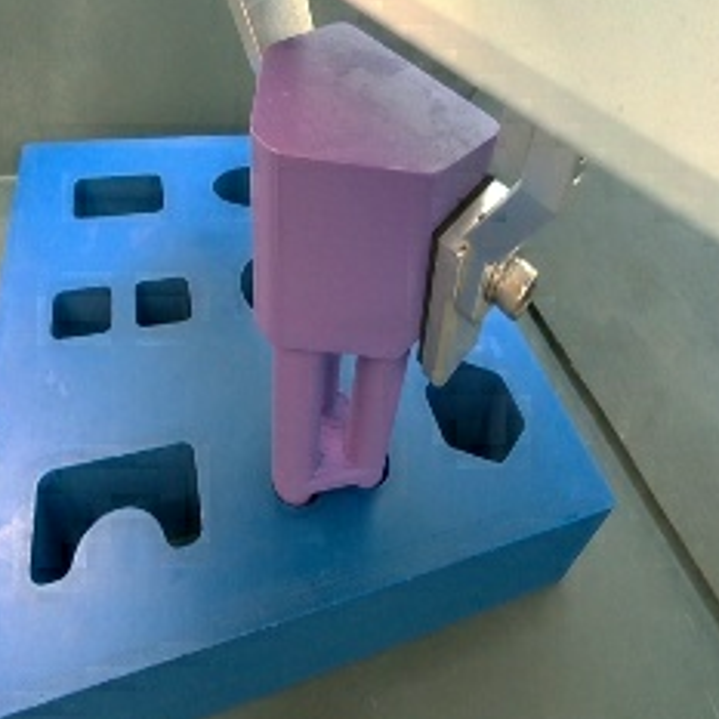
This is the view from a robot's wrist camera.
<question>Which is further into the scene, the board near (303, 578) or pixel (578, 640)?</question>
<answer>pixel (578, 640)</answer>
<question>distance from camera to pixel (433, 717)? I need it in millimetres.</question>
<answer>approx. 184 millimetres</answer>
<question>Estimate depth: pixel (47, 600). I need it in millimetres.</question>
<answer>approx. 137 millimetres</answer>
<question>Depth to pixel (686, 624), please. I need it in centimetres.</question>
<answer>approx. 22.2 centimetres</answer>
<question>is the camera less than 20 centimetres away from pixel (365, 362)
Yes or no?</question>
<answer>yes</answer>
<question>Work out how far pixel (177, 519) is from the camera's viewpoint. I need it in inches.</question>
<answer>approx. 7.6 inches</answer>
